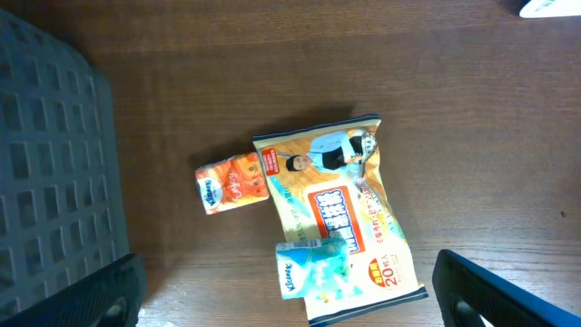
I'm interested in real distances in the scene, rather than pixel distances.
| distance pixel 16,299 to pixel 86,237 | 79 millimeters. |
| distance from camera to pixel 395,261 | 320 millimeters. |
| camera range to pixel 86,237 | 283 millimeters. |
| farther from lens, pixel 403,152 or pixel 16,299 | Pixel 403,152. |
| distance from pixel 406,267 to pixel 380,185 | 92 millimeters. |
